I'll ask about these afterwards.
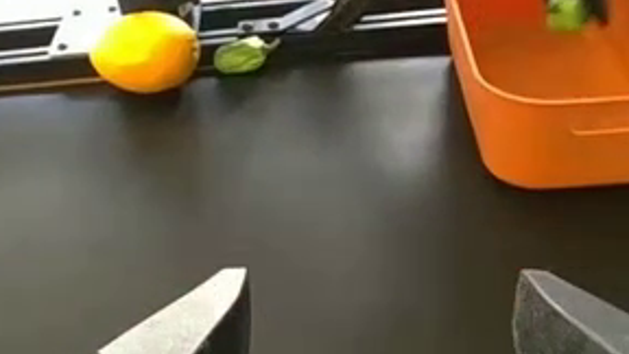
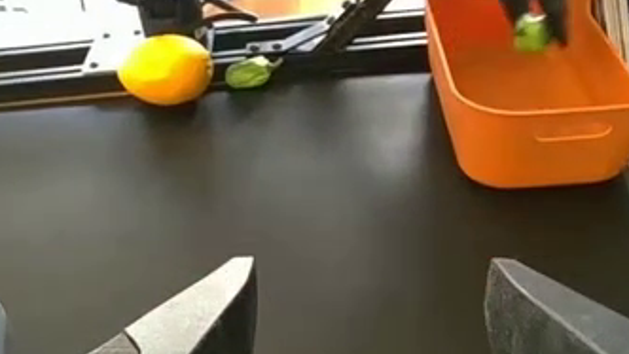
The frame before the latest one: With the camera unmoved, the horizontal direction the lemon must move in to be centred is right.
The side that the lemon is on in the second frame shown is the left.
